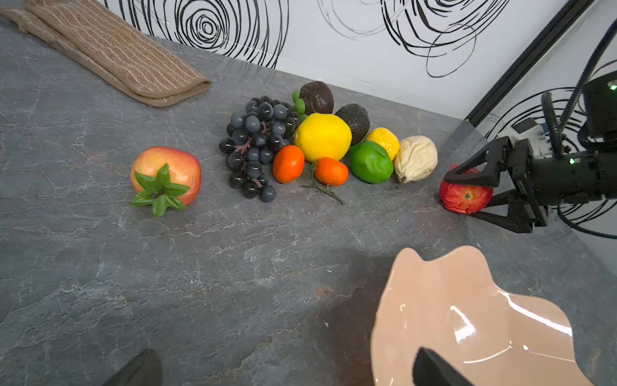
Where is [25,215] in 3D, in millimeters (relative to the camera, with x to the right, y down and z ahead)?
(-225, 16, 201)

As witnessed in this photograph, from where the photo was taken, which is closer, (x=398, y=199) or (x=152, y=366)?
(x=152, y=366)

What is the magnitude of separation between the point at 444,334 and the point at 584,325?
0.288 metres

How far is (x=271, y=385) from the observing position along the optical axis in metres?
0.199

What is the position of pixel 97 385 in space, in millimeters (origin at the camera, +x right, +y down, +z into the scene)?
(-132, 112, 158)

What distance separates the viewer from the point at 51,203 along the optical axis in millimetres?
216

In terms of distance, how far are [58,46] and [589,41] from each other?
3.326ft

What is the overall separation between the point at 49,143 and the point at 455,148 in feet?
2.331

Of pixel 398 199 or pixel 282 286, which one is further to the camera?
pixel 398 199

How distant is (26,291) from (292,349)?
0.641 ft

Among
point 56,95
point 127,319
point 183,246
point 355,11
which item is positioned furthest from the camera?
point 355,11

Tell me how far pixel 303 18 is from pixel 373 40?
0.167 meters

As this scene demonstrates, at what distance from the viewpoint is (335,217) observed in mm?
345

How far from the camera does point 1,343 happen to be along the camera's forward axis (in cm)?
15.2

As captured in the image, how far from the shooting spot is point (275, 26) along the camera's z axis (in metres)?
0.550

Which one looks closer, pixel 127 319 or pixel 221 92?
pixel 127 319

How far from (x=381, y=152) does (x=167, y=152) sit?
0.923 feet

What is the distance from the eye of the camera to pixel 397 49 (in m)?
0.653

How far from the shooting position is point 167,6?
474mm

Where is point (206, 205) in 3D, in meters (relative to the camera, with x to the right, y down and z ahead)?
(-0.106, 0.013, 0.278)

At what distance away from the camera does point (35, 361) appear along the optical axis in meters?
0.153

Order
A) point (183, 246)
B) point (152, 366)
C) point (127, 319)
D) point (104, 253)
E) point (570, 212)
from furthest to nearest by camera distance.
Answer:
point (570, 212) > point (183, 246) > point (104, 253) > point (127, 319) > point (152, 366)

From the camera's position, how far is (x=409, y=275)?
0.248 meters
